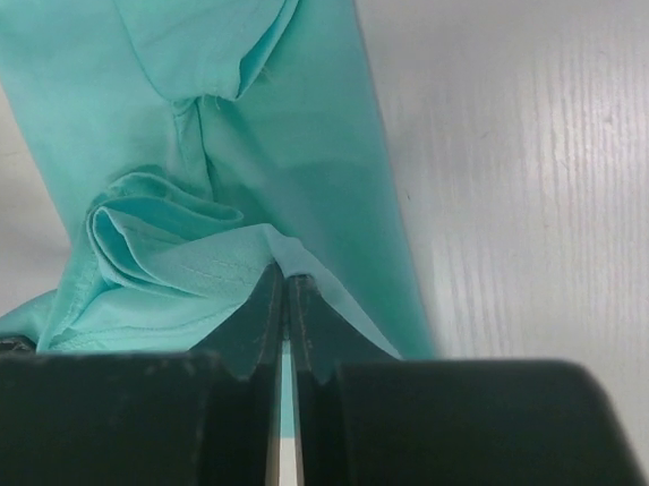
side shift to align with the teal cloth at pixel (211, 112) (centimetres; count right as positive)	-3.7
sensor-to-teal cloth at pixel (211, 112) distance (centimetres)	22.1
